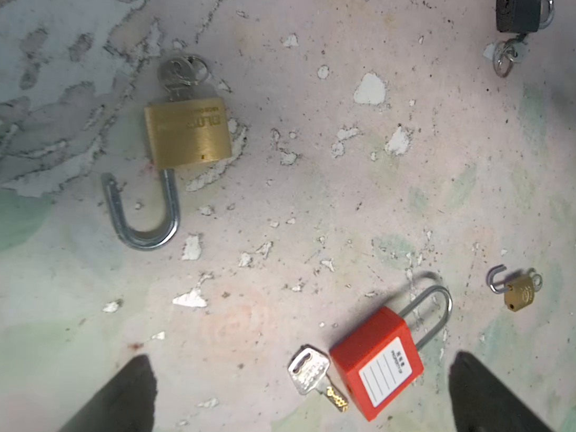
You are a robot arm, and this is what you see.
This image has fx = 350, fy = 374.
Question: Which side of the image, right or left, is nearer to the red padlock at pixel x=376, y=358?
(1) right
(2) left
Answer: (1)

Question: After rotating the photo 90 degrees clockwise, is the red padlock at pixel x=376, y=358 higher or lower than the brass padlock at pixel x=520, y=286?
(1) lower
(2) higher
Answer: (2)

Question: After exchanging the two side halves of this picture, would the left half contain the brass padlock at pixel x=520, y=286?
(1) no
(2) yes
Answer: (2)

